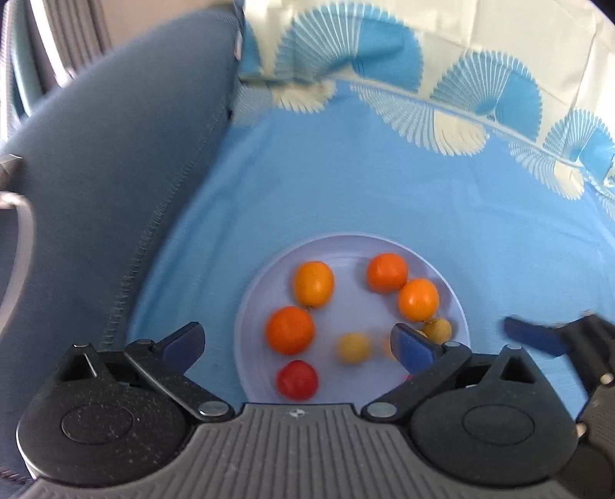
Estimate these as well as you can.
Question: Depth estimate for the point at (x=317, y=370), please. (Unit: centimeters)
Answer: 21.3 cm

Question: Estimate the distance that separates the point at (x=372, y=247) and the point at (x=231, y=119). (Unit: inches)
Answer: 12.4 in

